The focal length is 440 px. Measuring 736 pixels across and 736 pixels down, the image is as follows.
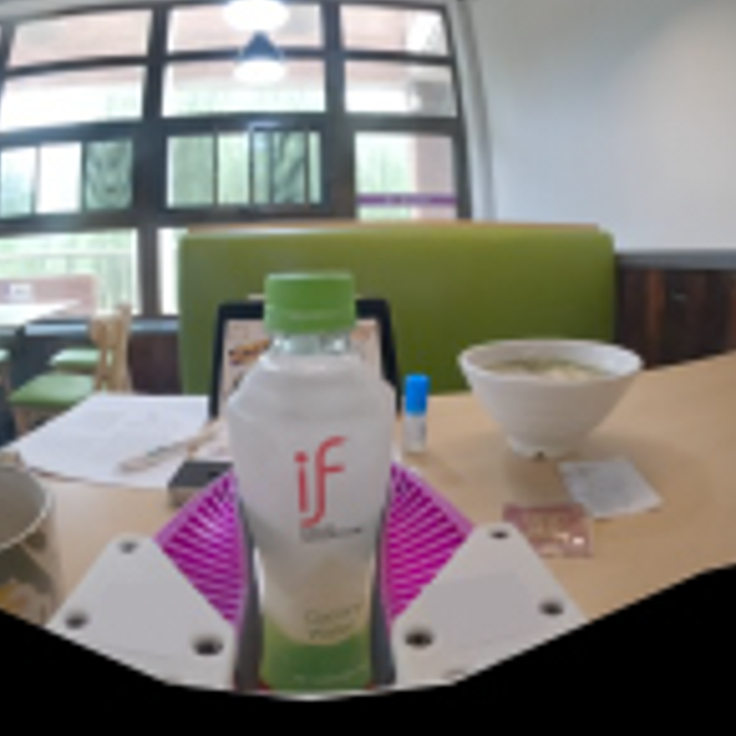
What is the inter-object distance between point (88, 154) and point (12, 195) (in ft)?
2.22

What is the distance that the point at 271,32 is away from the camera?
2.51 m

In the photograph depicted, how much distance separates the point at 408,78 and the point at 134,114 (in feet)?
6.78

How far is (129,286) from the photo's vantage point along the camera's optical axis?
2749mm

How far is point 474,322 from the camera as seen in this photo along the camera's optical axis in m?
1.19

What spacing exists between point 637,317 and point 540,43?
1.61 m

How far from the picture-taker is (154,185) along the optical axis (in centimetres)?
259.5

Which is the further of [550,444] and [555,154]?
[555,154]

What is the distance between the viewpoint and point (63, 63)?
2.07 meters

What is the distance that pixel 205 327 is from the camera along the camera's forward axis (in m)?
1.11

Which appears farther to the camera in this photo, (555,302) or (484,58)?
(484,58)

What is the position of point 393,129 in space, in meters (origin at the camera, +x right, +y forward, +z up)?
(0.225, 2.885, 1.701)

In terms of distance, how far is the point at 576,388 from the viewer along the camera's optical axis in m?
0.34

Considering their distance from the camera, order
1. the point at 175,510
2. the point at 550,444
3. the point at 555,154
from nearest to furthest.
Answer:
the point at 175,510, the point at 550,444, the point at 555,154

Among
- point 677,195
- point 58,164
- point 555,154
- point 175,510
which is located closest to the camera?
point 175,510

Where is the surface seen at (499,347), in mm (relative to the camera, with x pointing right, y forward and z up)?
(156, 507, 20)

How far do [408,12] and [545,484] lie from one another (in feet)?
12.18

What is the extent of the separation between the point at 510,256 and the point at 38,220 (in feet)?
9.97

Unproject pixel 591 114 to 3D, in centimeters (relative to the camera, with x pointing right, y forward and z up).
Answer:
(102.7, 152.4, 103.9)

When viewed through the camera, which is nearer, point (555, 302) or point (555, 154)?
point (555, 302)

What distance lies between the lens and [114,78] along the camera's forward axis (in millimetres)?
2276

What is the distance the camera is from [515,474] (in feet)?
1.30

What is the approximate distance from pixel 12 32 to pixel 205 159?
6.879ft
